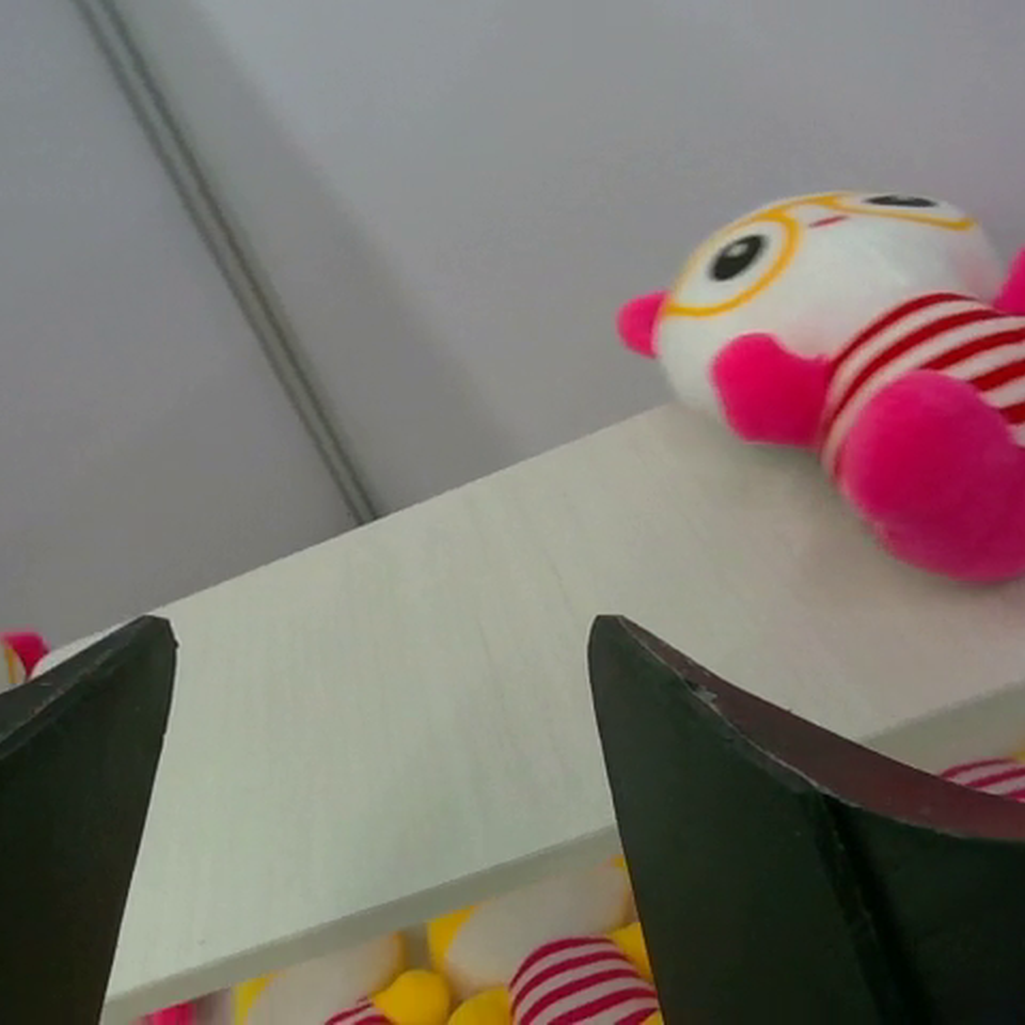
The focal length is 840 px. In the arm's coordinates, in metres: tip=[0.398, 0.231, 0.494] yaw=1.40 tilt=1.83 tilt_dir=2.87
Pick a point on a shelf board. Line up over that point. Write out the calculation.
Shelf board: at (381, 763)
Going straight down, the gripper lands at: (549, 977)
Offset right in the image ≈ -0.047 m
Offset up in the image ≈ 0.083 m
Image right, in the arm's axes = (cos(yaw), sin(yaw)) = (cos(1.40), sin(1.40)) = (0.170, 0.985)
Image up, in the arm's axes = (-sin(yaw), cos(yaw)) = (-0.985, 0.170)
Move = offset right × image right + offset up × image up = -0.047 × (0.170, 0.985) + 0.083 × (-0.985, 0.170) = (-0.090, -0.032) m
New position = tip + move = (0.398, 0.231) + (-0.090, -0.032) = (0.308, 0.199) m
Distance to move = √((-0.090)² + (-0.032)²) = 0.096 m
Lined up before moving (within 0.02 m)? 0.096 ≥ 0.02, so no
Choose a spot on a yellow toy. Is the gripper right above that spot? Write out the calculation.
Yellow toy: at (361, 983)
Going straight down, the gripper lands at: (549, 977)
Offset right in the image ≈ -0.138 m
Offset up in the image ≈ 0.126 m
Image right, in the arm's axes = (cos(yaw), sin(yaw)) = (cos(1.40), sin(1.40)) = (0.170, 0.985)
Image up, in the arm's axes = (-sin(yaw), cos(yaw)) = (-0.985, 0.170)
Move = offset right × image right + offset up × image up = -0.138 × (0.170, 0.985) + 0.126 × (-0.985, 0.170) = (-0.148, -0.115) m
New position = tip + move = (0.398, 0.231) + (-0.148, -0.115) = (0.250, 0.116) m
Distance to move = √((-0.148)² + (-0.115)²) = 0.187 m
Lined up (within 0.02 m)? 0.187 ≥ 0.02, so no
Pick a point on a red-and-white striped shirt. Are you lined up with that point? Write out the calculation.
Red-and-white striped shirt: at (1021, 361)
Going straight down, the gripper lands at: (549, 977)
Offset right in the image ≈ 0.172 m
Offset up in the image ≈ 0.104 m
Image right, in the arm's axes = (cos(yaw), sin(yaw)) = (cos(1.40), sin(1.40)) = (0.170, 0.985)
Image up, in the arm's axes = (-sin(yaw), cos(yaw)) = (-0.985, 0.170)
Move = offset right × image right + offset up × image up = 0.172 × (0.170, 0.985) + 0.104 × (-0.985, 0.170) = (-0.073, 0.187) m
New position = tip + move = (0.398, 0.231) + (-0.073, 0.187) = (0.325, 0.418) m
Distance to move = √((-0.073)² + 0.187²) = 0.201 m
Lined up (within 0.02 m)? 0.201 ≥ 0.02, so no
